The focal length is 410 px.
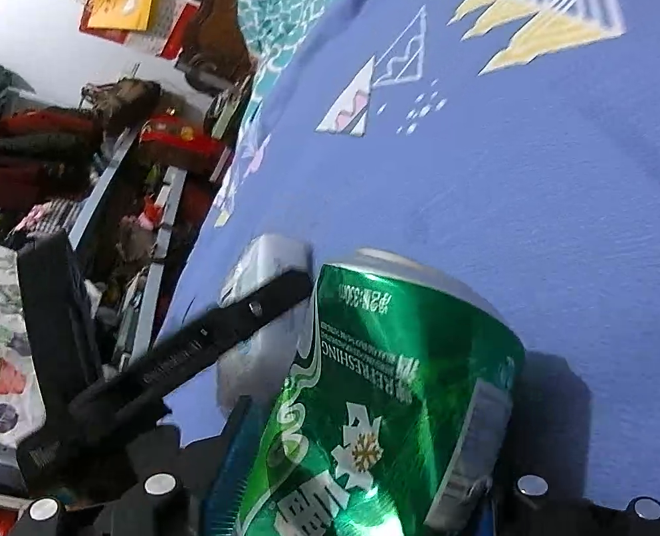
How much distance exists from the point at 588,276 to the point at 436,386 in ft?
0.191

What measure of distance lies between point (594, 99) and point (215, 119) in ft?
7.171

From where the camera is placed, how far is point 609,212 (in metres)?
0.097

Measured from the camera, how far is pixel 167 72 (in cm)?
209.3

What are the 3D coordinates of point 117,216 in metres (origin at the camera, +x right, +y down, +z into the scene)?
(-0.981, -0.256, 1.711)

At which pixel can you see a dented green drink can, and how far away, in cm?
(378, 455), 8.0 cm

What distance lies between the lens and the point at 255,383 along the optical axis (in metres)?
0.195

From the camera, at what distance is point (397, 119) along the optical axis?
0.230 metres

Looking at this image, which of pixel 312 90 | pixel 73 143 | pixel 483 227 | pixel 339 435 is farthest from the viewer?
pixel 73 143

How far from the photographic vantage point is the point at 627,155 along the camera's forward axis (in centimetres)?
9.6

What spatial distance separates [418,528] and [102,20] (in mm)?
2617

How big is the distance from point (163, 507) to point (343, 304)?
0.060 m

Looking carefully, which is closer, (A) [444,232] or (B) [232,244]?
(A) [444,232]

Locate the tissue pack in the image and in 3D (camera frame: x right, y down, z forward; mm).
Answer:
[264,361], at (-32, 45, 193)

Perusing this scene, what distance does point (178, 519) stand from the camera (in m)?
0.067

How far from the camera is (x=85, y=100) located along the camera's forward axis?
6.616 ft

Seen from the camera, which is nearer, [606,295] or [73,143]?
[606,295]

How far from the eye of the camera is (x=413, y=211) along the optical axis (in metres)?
0.183

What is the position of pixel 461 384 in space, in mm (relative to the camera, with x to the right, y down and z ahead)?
(27, 24, 79)
